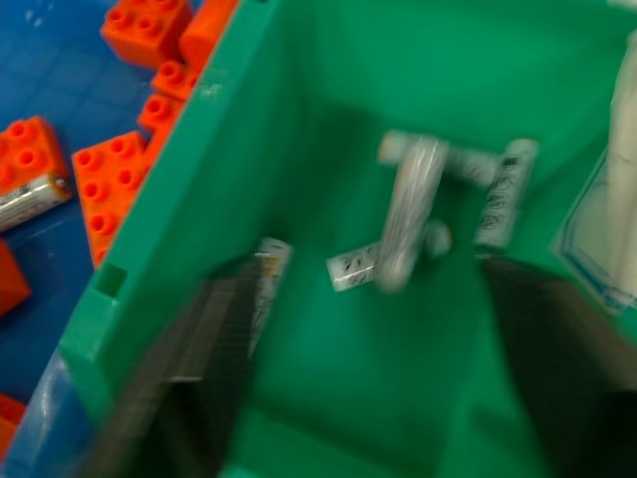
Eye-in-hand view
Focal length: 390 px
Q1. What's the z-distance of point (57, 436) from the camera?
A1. 4.2 in.

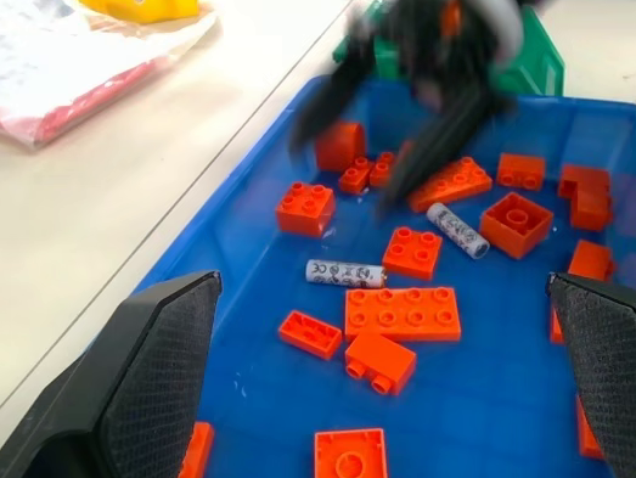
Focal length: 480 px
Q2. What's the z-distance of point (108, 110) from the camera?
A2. 19.8 in.

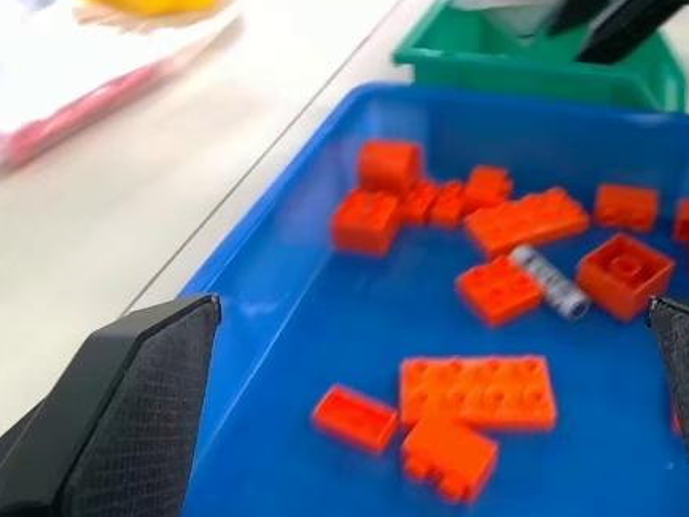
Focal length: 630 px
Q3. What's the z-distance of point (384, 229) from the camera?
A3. 13.0 in.

